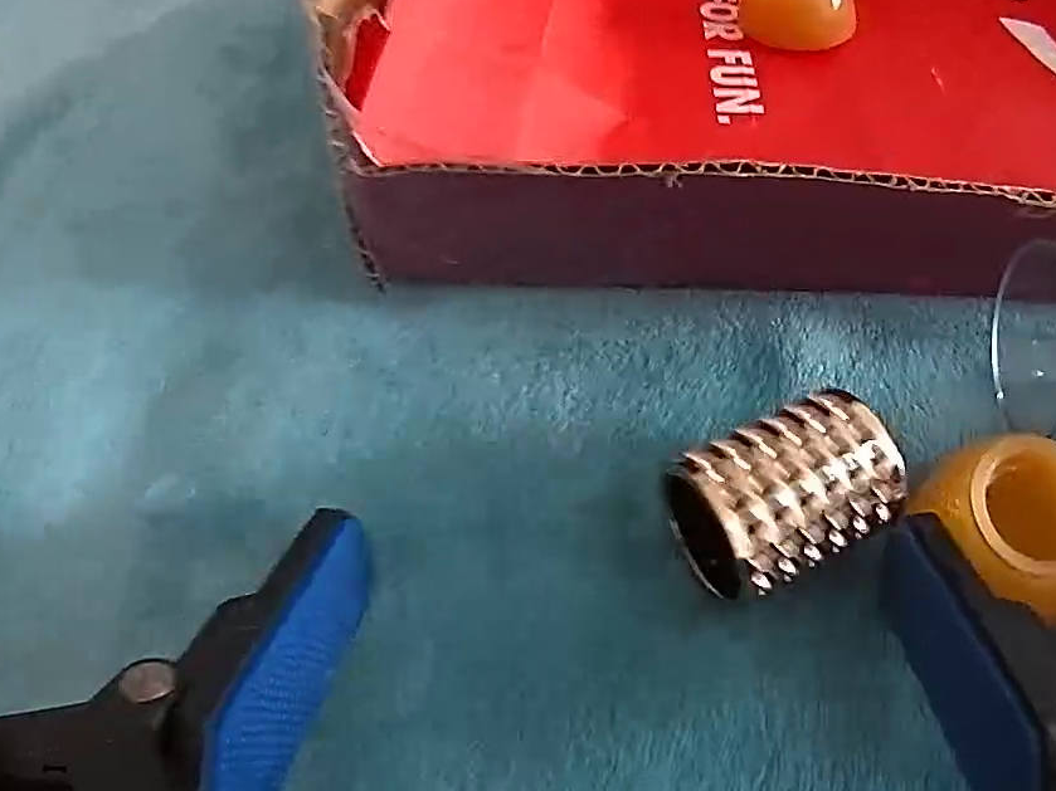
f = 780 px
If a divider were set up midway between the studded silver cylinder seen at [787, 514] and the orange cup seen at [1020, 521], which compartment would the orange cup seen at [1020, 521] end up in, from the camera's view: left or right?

Right

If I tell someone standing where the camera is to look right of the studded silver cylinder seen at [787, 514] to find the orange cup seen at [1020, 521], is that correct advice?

Yes

